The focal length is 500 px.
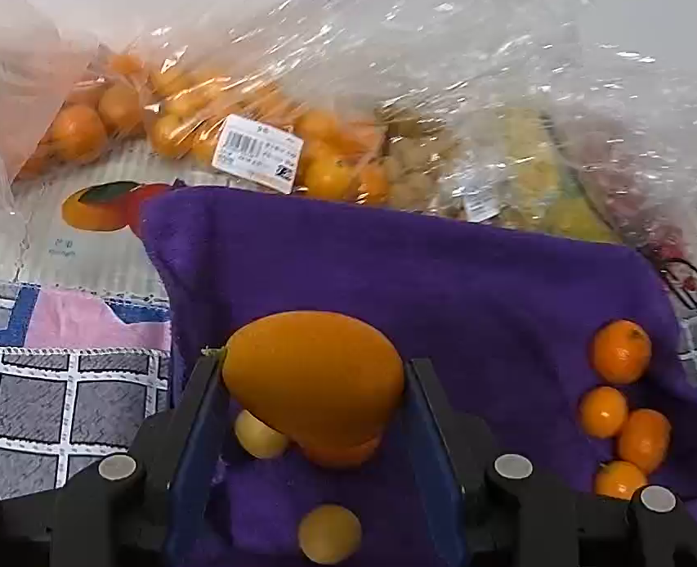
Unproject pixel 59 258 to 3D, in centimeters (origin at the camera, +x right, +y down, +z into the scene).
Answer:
(-16.4, -1.2, 25.3)

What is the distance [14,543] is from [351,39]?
0.31 metres

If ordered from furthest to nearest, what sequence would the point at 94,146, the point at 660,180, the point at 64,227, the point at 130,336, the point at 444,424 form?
the point at 660,180 > the point at 94,146 > the point at 64,227 > the point at 130,336 > the point at 444,424

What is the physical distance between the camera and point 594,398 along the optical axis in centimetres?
28.0

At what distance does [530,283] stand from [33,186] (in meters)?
0.34

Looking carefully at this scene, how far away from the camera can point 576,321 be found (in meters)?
0.34

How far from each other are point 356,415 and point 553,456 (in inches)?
8.49

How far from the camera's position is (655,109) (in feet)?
0.93

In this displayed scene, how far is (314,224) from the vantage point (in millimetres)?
288

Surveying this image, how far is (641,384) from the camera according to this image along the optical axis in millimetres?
314

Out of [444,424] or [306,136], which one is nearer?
[444,424]

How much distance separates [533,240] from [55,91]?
317 mm

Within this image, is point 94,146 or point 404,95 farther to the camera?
point 404,95

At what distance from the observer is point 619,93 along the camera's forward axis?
11.77 inches

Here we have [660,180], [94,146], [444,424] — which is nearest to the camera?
[444,424]

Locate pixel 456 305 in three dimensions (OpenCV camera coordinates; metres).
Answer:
(0.069, 0.015, 0.316)

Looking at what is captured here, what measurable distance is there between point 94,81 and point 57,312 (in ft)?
0.54

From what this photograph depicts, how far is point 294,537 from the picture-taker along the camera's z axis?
21.0cm

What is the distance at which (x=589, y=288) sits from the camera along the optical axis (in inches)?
13.73

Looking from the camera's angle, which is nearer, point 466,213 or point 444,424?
point 444,424

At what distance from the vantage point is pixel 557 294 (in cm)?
34.4

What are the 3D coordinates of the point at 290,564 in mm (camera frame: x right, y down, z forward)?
(-24, 126, 200)

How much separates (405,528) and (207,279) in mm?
161
